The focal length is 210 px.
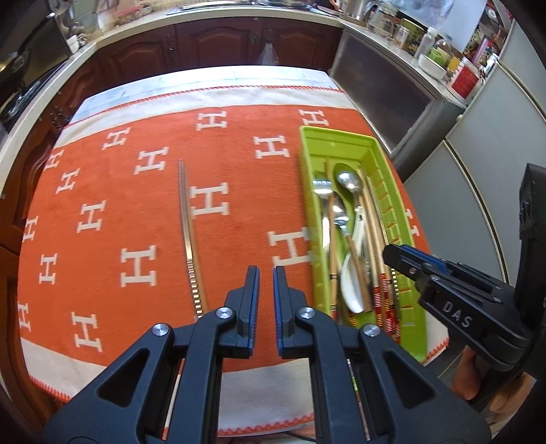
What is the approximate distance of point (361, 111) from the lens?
2.463 feet

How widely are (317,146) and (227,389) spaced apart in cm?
31.7

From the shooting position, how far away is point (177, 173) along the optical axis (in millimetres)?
256

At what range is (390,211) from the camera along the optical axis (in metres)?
0.236

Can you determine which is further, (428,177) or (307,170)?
(428,177)

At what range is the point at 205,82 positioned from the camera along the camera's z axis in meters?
0.373

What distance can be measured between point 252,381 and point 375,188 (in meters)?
0.284

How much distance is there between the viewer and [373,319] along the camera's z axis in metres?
0.192

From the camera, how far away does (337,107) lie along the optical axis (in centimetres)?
37.2

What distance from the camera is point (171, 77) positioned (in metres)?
0.383

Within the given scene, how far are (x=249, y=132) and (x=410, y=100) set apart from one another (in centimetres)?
60.0

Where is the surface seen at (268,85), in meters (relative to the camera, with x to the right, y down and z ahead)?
(0.001, -0.263, 0.372)

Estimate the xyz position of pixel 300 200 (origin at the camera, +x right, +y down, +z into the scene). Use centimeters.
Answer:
(4.1, -1.8, 25.8)

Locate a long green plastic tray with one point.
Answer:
[415,301]

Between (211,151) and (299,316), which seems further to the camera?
(211,151)

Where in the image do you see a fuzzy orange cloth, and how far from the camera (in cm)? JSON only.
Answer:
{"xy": [137, 205], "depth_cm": 22.9}

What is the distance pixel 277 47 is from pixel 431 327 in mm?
1085

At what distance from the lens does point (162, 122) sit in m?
0.299

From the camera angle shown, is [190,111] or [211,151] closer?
[211,151]
